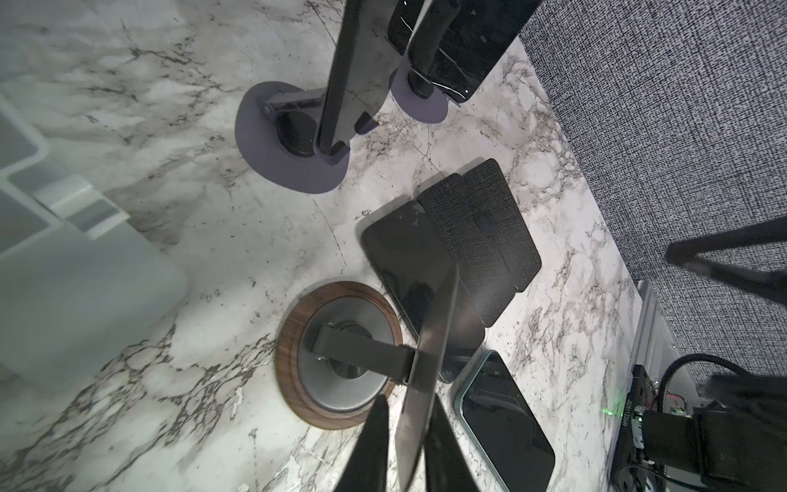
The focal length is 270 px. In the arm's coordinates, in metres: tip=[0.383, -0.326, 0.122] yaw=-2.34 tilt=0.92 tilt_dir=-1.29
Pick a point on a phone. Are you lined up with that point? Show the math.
Phone: at (501, 426)
Spot straight below the gripper: (314, 380)
Gap right in the image: about 0.182 m
Gap up in the image: about -0.050 m
Image right, in the arm's axes = (cos(yaw), sin(yaw)) = (cos(-2.34), sin(-2.34)) = (-0.696, -0.718)
Image up, in the arm's axes = (-sin(yaw), cos(yaw)) = (0.718, -0.696)
Move = gap right * image right + gap up * image up = 0.182 * (-0.696, -0.718) + (-0.050) * (0.718, -0.696) = (-0.163, -0.096) m
Goal = tip + move = (0.383, -0.326) + (-0.163, -0.096) = (0.220, -0.422) m
Length of the move = sqrt((-0.163)^2 + (-0.096)^2) = 0.189 m
Lined up (within 0.02 m)? 0.189 >= 0.02, so no
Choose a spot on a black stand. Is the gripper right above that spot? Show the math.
Black stand: at (280, 111)
Spot straight below the gripper: (314, 380)
Gap right in the image: about -0.042 m
Gap up in the image: about 0.167 m
Image right, in the arm's axes = (cos(yaw), sin(yaw)) = (cos(-2.34), sin(-2.34)) = (-0.696, -0.718)
Image up, in the arm's axes = (-sin(yaw), cos(yaw)) = (0.718, -0.696)
Move = gap right * image right + gap up * image up = -0.042 * (-0.696, -0.718) + 0.167 * (0.718, -0.696) = (0.149, -0.086) m
Goal = tip + move = (0.383, -0.326) + (0.149, -0.086) = (0.532, -0.412) m
Length of the move = sqrt(0.149^2 + (-0.086)^2) = 0.172 m
Lined up (within 0.02 m)? 0.172 >= 0.02, so no
